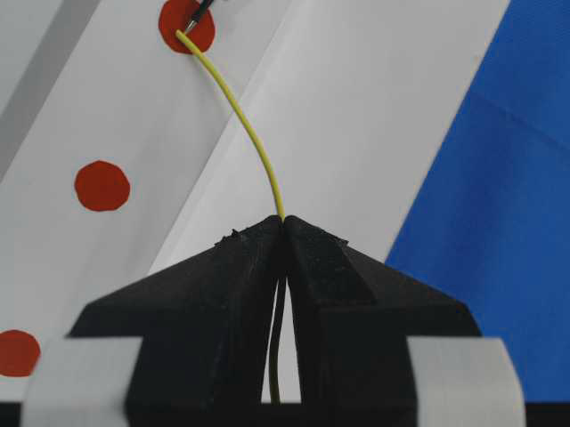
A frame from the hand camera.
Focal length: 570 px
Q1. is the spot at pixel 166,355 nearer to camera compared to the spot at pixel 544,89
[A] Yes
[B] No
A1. A

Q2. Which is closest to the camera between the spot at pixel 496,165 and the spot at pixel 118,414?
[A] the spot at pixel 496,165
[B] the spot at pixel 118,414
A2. B

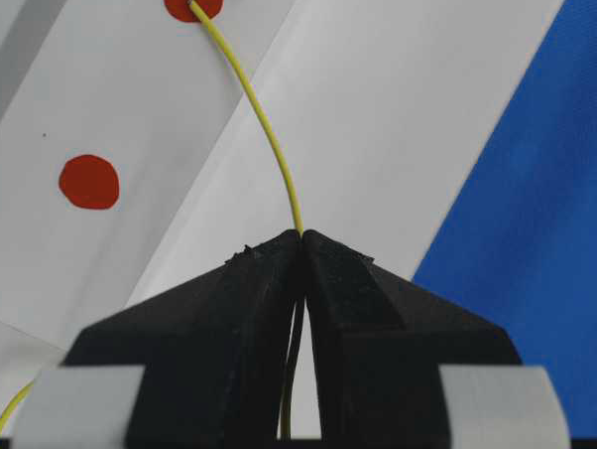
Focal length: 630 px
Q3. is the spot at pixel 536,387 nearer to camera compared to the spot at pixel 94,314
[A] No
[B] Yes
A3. B

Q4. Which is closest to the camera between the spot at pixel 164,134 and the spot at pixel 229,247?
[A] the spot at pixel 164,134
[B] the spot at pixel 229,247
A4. A

